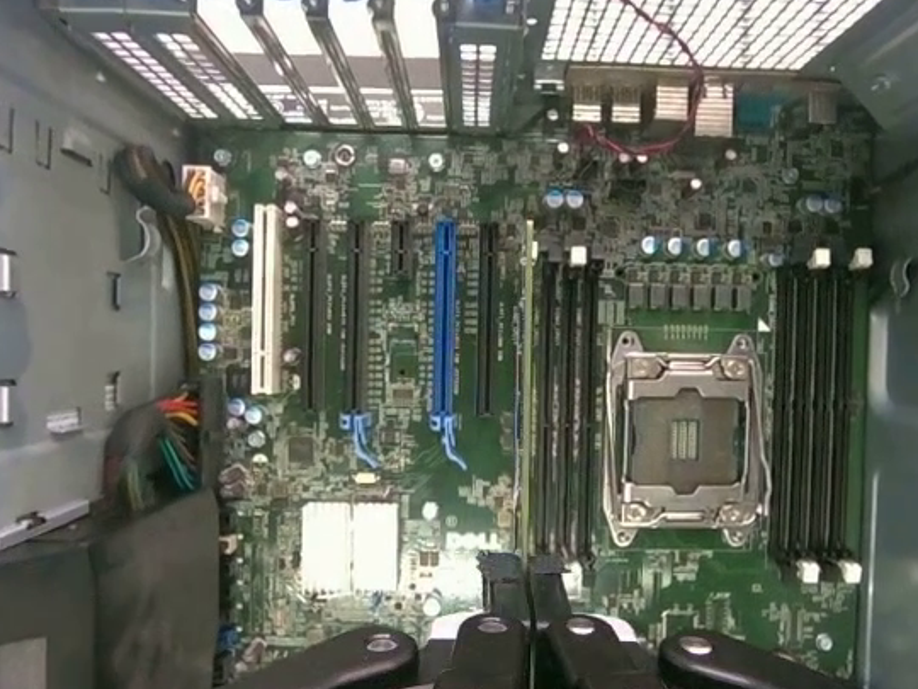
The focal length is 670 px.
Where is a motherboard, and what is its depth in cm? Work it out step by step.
Location: (536, 342)
Edges: (224, 381), (862, 386)
Size in the image = sqrt((862 - 224)^2 + (386 - 381)^2) = 638 px
Physical size ≈ 30.7 cm
Depth = focal length * physical size / size in the image = 670 * 30.7 / 638 = 32.2 cm
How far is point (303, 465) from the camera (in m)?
0.317
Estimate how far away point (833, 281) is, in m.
0.320
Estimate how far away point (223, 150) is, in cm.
31.2
